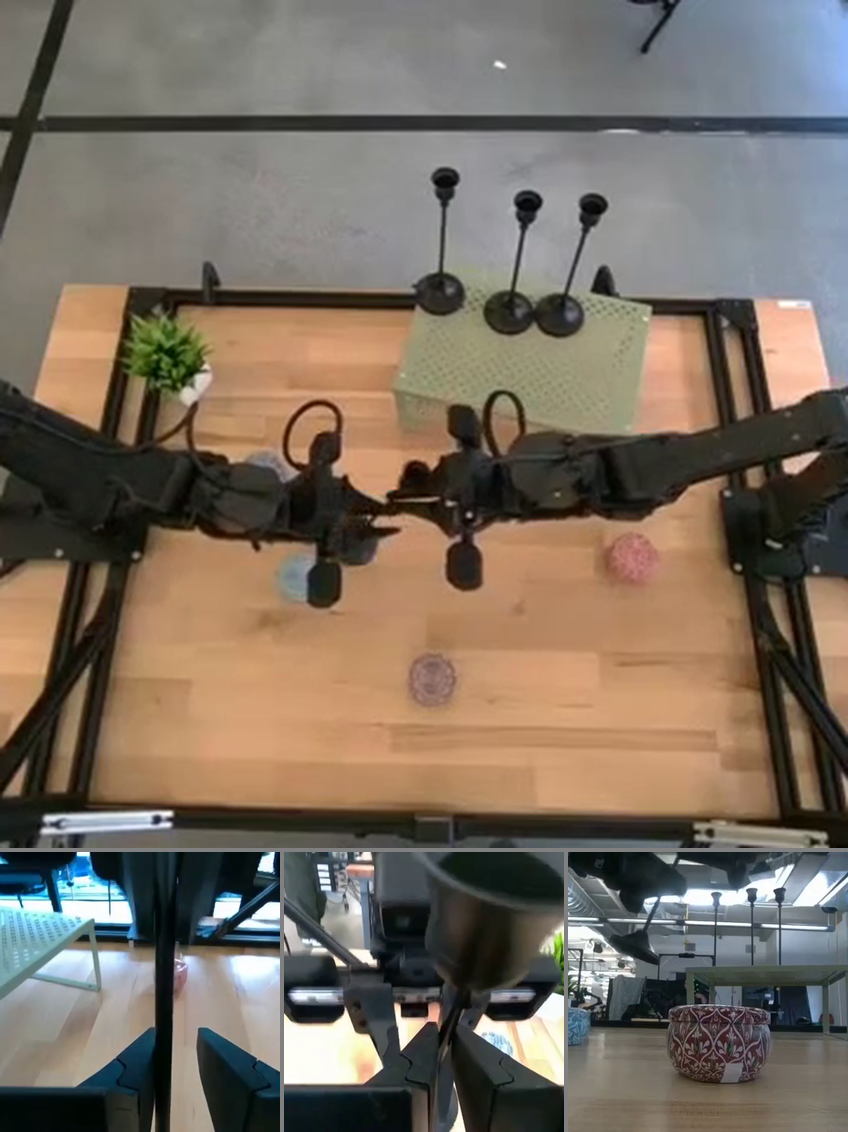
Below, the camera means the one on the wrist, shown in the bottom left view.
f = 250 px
Say the move that gets the fingers lined up with the stem @ (163, 969).
Options: left by 0.7 centimetres and up by 3.6 centimetres | left by 0.7 centimetres and down by 3.6 centimetres

left by 0.7 centimetres and up by 3.6 centimetres

